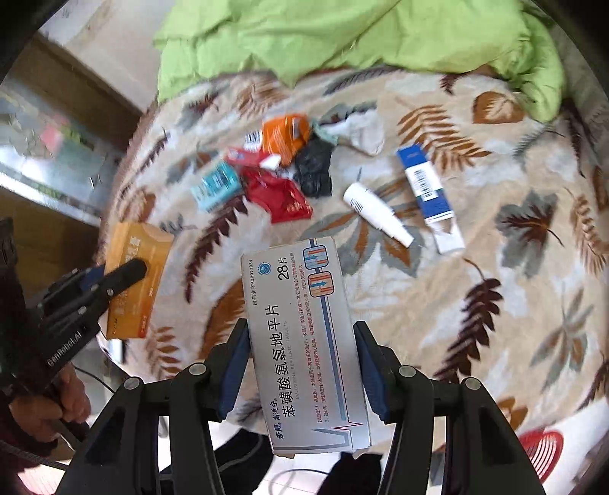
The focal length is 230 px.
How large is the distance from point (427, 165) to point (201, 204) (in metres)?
0.325

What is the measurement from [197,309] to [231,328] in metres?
0.067

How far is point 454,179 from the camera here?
255mm

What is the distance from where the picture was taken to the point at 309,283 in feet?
0.366

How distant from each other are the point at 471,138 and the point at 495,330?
28.5 centimetres

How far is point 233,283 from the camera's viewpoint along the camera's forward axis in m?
0.310

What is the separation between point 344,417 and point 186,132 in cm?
58.0

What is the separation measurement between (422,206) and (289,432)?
0.249m

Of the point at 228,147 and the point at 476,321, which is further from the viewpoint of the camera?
the point at 228,147

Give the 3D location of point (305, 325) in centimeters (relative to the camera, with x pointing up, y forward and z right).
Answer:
(-2.9, 10.5, 0.2)

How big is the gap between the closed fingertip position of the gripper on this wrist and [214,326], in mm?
218

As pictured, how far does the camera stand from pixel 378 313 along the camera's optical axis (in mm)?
251

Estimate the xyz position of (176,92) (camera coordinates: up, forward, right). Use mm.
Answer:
(494, 472, -360)

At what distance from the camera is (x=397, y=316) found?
24.3cm

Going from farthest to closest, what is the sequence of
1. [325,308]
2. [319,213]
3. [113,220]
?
[113,220], [319,213], [325,308]

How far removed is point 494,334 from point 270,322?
10.55 inches

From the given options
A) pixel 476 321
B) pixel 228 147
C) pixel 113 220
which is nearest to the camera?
pixel 476 321

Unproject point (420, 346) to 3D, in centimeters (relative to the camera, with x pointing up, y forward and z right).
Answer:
(-9.4, 22.6, 13.4)

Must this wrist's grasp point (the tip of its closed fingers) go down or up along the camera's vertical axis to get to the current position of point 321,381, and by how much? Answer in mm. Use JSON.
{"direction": "down", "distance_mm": 17}

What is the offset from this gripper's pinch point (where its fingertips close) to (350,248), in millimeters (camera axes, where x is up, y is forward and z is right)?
(54, 151, 60)

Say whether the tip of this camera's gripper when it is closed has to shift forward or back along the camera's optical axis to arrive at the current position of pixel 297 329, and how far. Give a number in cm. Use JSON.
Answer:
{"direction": "back", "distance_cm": 2.4}

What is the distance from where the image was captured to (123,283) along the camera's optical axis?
0.140 metres

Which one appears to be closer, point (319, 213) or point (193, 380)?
point (193, 380)

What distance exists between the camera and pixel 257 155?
11.08 inches

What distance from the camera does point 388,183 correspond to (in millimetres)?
282

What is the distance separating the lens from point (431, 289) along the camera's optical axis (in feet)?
0.780

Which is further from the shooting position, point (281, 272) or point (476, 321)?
point (476, 321)
